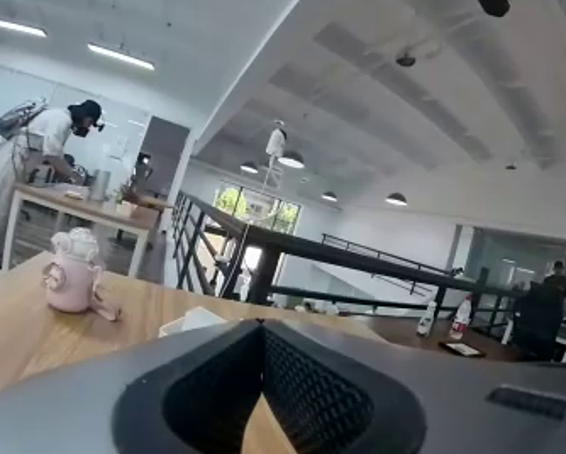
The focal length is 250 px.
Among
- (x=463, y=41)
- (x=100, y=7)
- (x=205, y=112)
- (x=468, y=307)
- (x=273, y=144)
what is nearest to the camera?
(x=273, y=144)

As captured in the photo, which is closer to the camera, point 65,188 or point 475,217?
point 65,188

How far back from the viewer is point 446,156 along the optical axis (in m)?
5.322

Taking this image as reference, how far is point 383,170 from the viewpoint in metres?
6.554

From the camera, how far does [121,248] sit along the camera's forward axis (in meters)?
3.436

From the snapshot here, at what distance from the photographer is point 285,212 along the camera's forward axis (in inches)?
235.35

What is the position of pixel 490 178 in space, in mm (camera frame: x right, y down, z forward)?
(4763, -973, 4984)

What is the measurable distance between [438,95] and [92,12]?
6.170 metres

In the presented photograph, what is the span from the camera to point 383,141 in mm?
5051

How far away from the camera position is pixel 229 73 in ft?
14.978

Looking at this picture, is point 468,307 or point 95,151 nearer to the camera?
point 468,307

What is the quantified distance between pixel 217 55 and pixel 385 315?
15.861 ft

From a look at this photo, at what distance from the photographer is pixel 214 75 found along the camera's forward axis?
15.709 ft

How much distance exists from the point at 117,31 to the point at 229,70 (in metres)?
2.383

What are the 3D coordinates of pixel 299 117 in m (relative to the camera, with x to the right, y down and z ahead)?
(0.367, -2.322, 5.145)

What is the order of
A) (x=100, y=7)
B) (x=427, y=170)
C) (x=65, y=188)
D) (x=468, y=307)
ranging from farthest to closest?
(x=427, y=170)
(x=100, y=7)
(x=65, y=188)
(x=468, y=307)

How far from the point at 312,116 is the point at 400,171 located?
282.5cm

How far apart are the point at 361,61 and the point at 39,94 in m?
5.721

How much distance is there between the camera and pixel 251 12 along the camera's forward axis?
9.189 ft

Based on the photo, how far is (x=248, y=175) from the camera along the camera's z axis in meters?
6.048

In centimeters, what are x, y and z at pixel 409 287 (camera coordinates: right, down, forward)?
(299.3, 146.6, 583.4)

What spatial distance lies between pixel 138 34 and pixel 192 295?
5.280 meters

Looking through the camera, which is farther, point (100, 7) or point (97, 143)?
point (97, 143)
